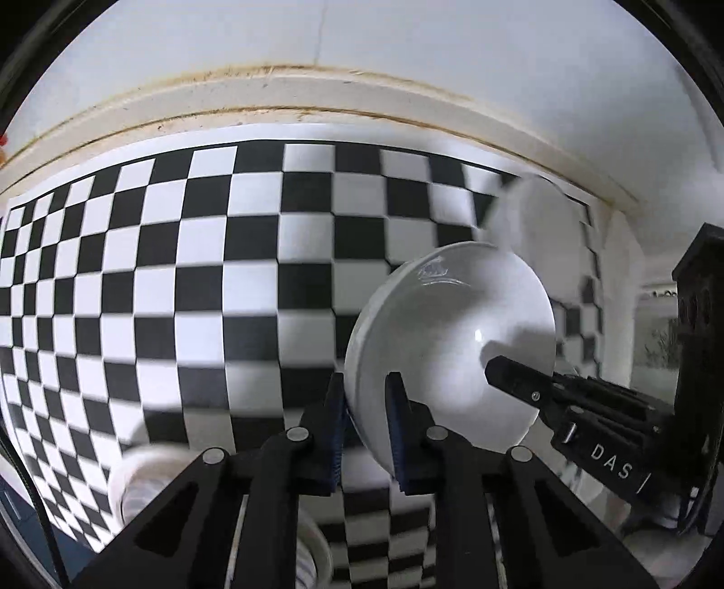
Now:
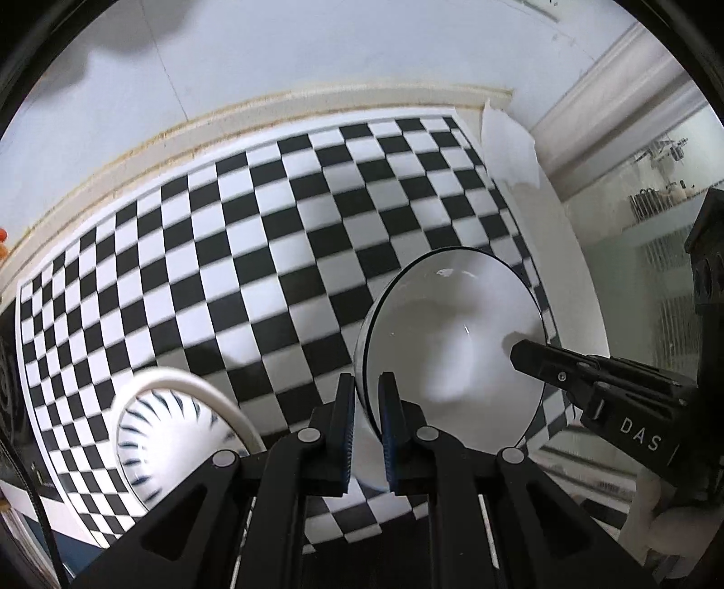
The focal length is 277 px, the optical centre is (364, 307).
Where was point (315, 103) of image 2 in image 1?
[492, 133]
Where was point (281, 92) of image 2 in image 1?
[467, 102]
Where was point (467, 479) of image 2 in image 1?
on the gripper
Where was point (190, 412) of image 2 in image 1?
hidden
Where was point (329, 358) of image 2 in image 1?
hidden
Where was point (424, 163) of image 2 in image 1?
hidden
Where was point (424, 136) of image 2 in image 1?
hidden
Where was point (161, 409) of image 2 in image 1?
hidden
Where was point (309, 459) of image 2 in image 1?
on the gripper
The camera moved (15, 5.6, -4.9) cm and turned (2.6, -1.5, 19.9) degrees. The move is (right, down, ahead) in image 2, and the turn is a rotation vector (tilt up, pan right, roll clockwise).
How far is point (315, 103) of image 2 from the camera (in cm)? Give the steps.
Same point in image 1: (492, 133)
Lens distortion: too large to triangulate
Estimated depth ≈ 30.9 cm
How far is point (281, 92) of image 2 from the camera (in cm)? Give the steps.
Same point in image 1: (467, 102)
Lens distortion: too large to triangulate
Estimated depth ≈ 28.0 cm
